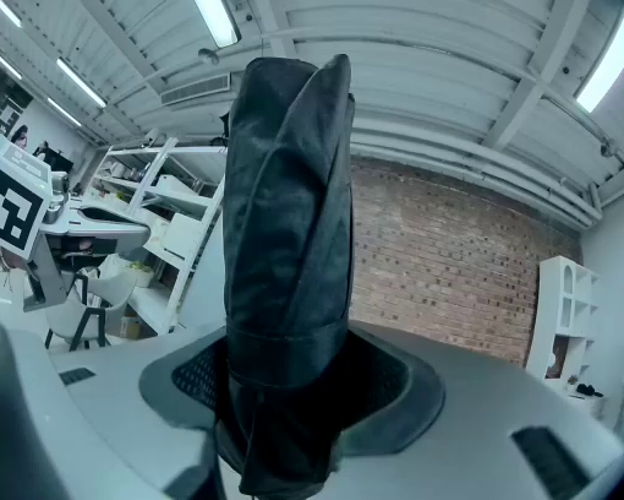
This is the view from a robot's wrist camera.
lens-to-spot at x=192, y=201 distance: 1019 millimeters
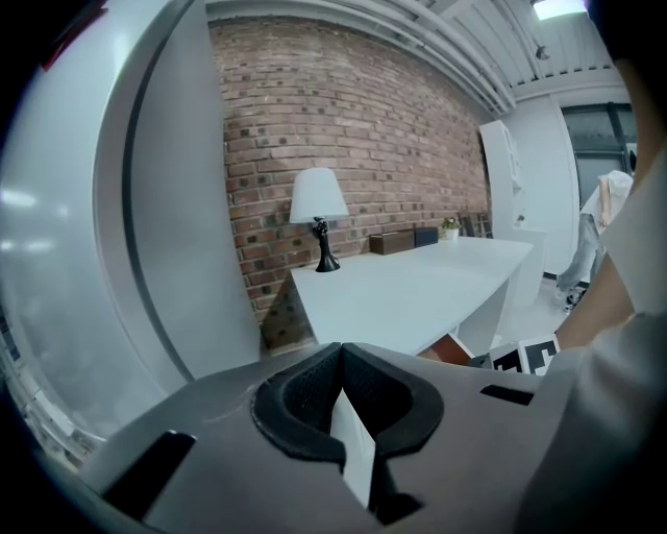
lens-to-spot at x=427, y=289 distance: 346 millimeters
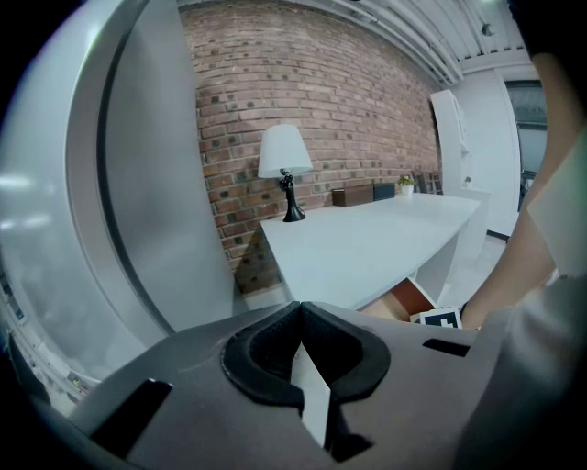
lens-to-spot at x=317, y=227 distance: 442 millimeters
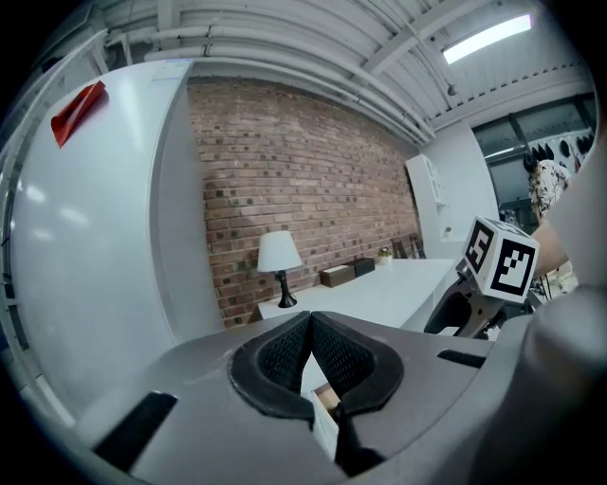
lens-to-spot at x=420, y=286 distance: 577 millimeters
